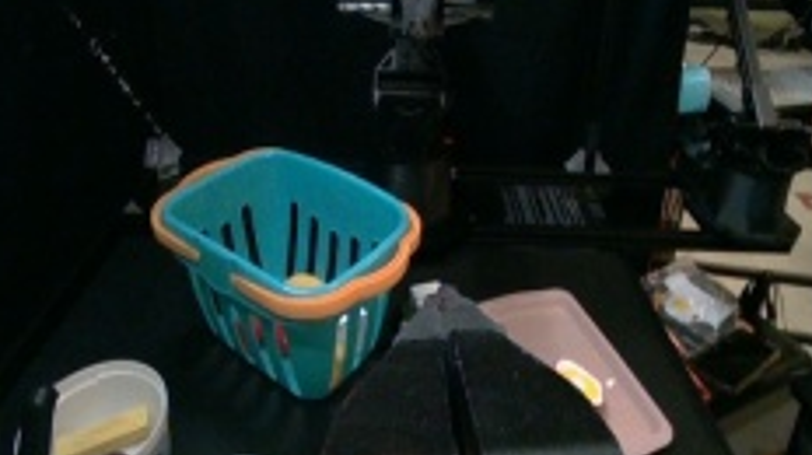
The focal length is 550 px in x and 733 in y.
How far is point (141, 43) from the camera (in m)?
0.849
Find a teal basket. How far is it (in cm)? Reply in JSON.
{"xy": [292, 260], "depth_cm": 71.0}
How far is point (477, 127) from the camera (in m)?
0.862
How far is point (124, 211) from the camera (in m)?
0.796
